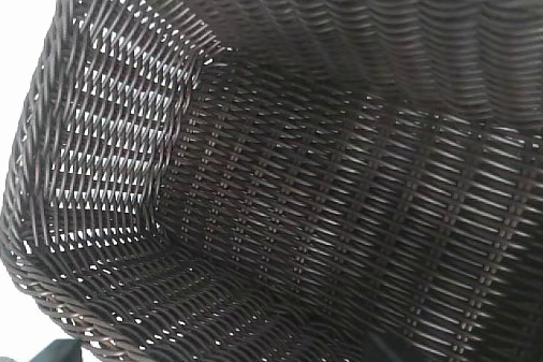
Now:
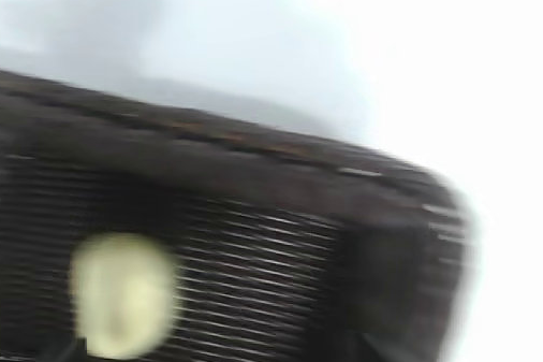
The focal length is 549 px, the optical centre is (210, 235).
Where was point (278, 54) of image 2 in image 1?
hidden
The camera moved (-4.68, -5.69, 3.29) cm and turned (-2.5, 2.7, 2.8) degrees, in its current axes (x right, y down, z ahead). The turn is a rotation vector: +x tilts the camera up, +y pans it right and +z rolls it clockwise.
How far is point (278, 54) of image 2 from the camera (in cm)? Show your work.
Same point in image 1: hidden, so can't triangulate
Estimated depth ≈ 31.8 cm
